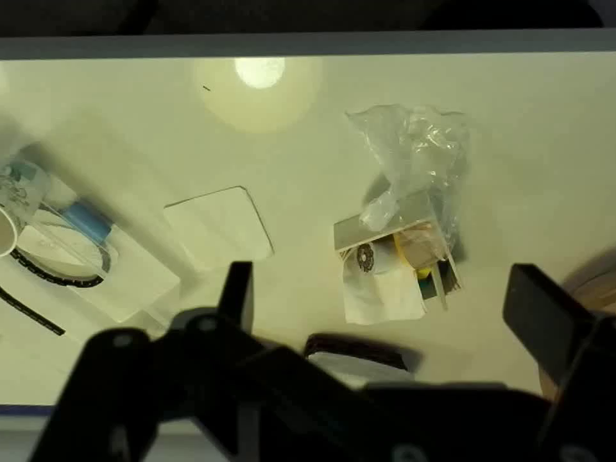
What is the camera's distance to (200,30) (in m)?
1.339

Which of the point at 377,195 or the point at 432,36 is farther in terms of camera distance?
the point at 377,195

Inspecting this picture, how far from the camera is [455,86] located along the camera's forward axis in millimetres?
538

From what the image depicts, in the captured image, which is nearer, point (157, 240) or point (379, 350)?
point (157, 240)

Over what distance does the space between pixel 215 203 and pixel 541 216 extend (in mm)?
432

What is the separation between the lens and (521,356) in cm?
79.2

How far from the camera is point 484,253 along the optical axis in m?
0.672

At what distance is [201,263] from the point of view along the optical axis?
689 millimetres

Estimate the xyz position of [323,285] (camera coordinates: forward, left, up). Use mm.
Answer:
(711, -22, -82)

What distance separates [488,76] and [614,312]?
36.6cm

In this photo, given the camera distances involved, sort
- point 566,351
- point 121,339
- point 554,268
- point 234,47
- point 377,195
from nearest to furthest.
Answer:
point 121,339 → point 566,351 → point 234,47 → point 377,195 → point 554,268

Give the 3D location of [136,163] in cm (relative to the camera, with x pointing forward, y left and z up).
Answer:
(59.8, 22.1, 8.7)

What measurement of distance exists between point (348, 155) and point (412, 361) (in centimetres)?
40.5

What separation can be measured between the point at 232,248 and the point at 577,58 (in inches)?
18.73

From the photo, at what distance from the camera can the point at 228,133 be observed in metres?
0.574

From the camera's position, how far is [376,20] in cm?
132.4

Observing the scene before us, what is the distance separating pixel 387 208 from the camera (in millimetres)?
583

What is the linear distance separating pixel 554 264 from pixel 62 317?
757mm

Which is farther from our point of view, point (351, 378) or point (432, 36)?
point (351, 378)

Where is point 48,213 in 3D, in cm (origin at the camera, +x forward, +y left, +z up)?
(62.3, 35.1, 2.3)

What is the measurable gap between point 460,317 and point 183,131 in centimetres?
49.8

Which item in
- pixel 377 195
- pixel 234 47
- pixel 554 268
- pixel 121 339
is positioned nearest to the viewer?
pixel 121 339

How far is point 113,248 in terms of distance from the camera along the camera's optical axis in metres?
0.671
